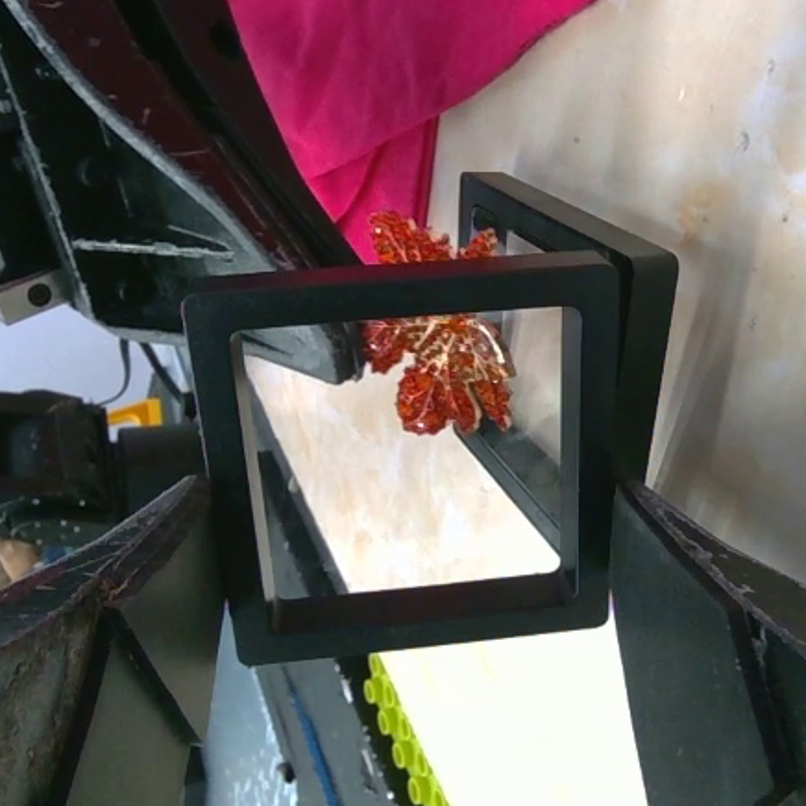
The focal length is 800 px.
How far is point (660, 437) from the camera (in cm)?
15.7
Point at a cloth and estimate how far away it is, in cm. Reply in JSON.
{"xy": [383, 19], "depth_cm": 23.8}
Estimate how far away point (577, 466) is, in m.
0.137
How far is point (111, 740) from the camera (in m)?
0.087
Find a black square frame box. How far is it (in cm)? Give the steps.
Pixel: (291, 629)
Edge pixels: (210, 473), (613, 438)
Span in pixels = √((613 - 210)² + (473 - 438)²) = 405 px
Physical span ≈ 6.7 cm
Distance from the camera = focal length · physical span / span in pixels = 800 · 6.7 / 405 = 13.2 cm
